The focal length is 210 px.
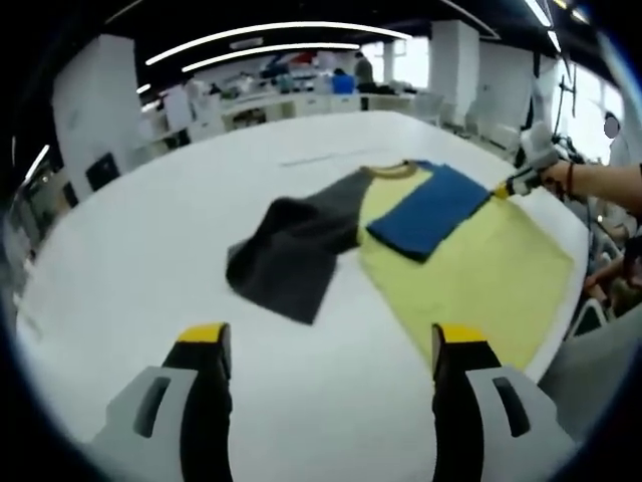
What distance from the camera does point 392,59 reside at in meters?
4.06

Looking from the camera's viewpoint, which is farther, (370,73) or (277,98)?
(370,73)

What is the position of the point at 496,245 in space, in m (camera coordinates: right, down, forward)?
(0.252, 0.014, 0.249)

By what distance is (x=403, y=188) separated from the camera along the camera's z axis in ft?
1.20

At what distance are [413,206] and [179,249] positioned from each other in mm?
379

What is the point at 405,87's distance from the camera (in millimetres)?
3299

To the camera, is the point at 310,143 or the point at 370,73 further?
the point at 370,73

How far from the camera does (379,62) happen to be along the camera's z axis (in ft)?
14.18

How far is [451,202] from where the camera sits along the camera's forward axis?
325 mm

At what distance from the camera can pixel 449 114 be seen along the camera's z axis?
3055mm

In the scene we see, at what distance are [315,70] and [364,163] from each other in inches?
241.54

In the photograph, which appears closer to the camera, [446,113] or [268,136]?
[268,136]

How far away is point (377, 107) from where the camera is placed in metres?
3.06

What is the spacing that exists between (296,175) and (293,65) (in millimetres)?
6211

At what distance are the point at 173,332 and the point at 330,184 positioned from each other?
1.143 feet

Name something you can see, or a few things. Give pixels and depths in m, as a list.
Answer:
- round white worktop [150,261]: 0.256 m

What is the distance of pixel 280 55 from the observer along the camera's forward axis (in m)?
4.27

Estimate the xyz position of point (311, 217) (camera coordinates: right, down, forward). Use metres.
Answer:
(-0.025, -0.026, 0.299)
